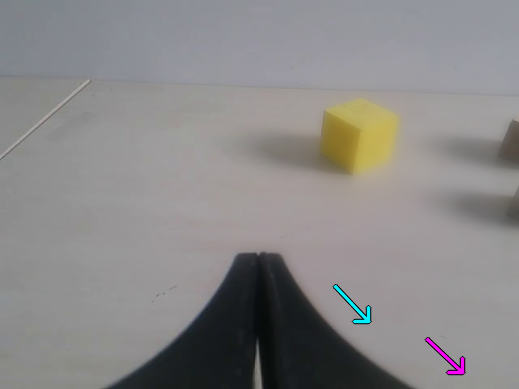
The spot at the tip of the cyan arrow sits 30.1 centimeters from the camera.
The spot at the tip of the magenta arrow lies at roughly 26.9 centimeters from the camera.
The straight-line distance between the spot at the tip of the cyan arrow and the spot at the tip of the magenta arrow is 6.7 centimeters.
